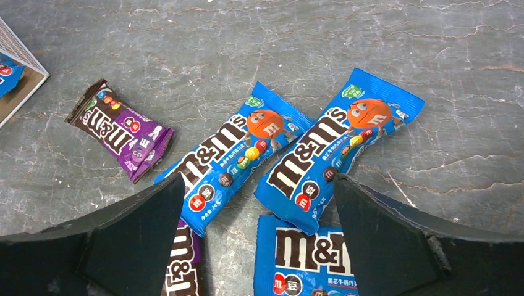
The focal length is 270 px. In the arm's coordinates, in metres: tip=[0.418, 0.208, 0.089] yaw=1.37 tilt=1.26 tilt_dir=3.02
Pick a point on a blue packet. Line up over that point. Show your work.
Blue packet: pixel (372, 107)
Where the gripper would land: (276, 198)
Error right in the image ≈ 0.076 m
Error up in the image ≈ 0.066 m
Image right, in the arm's axes = (cos(yaw), sin(yaw)) = (cos(1.37), sin(1.37)) = (0.199, 0.980)
Image up, in the arm's axes = (-sin(yaw), cos(yaw)) = (-0.980, 0.199)
Move = error right · image right + error up · image up = 0.076 · (0.199, 0.980) + 0.066 · (-0.980, 0.199) = (-0.050, 0.088) m
Target = tip + move = (0.418, 0.208) + (-0.050, 0.088) = (0.368, 0.296) m
Length of the move = √((-0.050)² + 0.088²) = 0.101 m
Lined up before moving (within 0.02 m)? 0.101 ≥ 0.02, so no
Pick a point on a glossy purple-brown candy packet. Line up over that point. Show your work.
Glossy purple-brown candy packet: pixel (135, 139)
Where the gripper would land: (276, 198)
Error right in the image ≈ -0.136 m
Error up in the image ≈ 0.062 m
Image right, in the arm's axes = (cos(yaw), sin(yaw)) = (cos(1.37), sin(1.37)) = (0.199, 0.980)
Image up, in the arm's axes = (-sin(yaw), cos(yaw)) = (-0.980, 0.199)
Move = error right · image right + error up · image up = -0.136 · (0.199, 0.980) + 0.062 · (-0.980, 0.199) = (-0.088, -0.121) m
Target = tip + move = (0.418, 0.208) + (-0.088, -0.121) = (0.330, 0.087) m
Length of the move = √((-0.088)² + (-0.121)²) = 0.150 m
Lined up before moving (within 0.02 m)? 0.150 ≥ 0.02, so no
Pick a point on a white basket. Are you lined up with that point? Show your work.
White basket: pixel (13, 49)
Where the gripper would land: (276, 198)
Error right in the image ≈ -0.322 m
Error up in the image ≈ 0.194 m
Image right, in the arm's axes = (cos(yaw), sin(yaw)) = (cos(1.37), sin(1.37)) = (0.199, 0.980)
Image up, in the arm's axes = (-sin(yaw), cos(yaw)) = (-0.980, 0.199)
Move = error right · image right + error up · image up = -0.322 · (0.199, 0.980) + 0.194 · (-0.980, 0.199) = (-0.254, -0.277) m
Target = tip + move = (0.418, 0.208) + (-0.254, -0.277) = (0.164, -0.069) m
Length of the move = √((-0.254)² + (-0.277)²) = 0.376 m
Lined up (within 0.02 m)? 0.376 ≥ 0.02, so no
